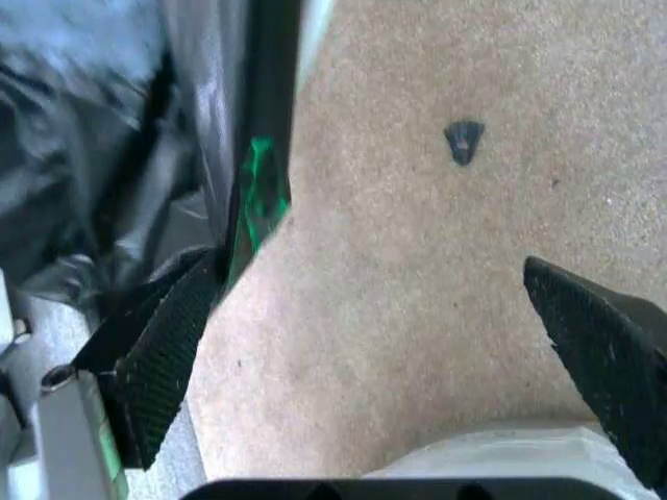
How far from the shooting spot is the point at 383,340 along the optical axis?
49.3cm

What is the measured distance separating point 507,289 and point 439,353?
0.11m

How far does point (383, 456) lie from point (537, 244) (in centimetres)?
30.3

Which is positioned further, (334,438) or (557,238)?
(334,438)

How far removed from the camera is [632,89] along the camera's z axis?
13.90 inches

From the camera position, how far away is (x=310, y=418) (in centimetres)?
55.8

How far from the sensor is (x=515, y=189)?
0.41 m

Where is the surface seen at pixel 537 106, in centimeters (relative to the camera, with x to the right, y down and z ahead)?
(24.4, -12.9, 39.5)

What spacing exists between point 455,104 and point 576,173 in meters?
0.15

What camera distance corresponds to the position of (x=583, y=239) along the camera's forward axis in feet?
1.23

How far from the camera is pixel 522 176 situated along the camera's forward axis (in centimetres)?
40.3

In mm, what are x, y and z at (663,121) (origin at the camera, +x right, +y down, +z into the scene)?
(340, -100, 342)

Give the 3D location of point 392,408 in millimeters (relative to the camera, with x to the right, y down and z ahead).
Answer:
(90, 169, 487)

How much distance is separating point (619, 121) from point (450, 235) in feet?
0.64

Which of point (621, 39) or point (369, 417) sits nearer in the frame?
point (621, 39)

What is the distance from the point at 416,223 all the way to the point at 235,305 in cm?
35.8

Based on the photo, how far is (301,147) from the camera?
1.833 feet

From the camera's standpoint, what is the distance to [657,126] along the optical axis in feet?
1.13

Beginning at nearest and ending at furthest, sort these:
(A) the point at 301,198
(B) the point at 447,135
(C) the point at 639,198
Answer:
1. (C) the point at 639,198
2. (B) the point at 447,135
3. (A) the point at 301,198

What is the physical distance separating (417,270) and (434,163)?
0.11 m

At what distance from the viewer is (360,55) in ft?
1.66

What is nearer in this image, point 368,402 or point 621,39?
point 621,39

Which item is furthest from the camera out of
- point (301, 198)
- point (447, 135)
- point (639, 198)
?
point (301, 198)
